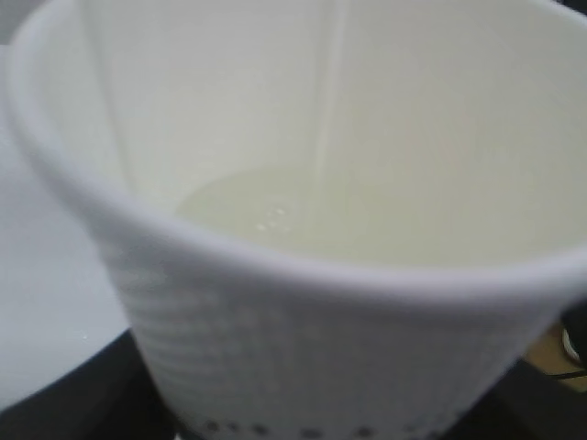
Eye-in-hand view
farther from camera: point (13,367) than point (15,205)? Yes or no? No
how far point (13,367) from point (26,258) 2.7 inches
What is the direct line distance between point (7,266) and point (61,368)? 2.9 inches
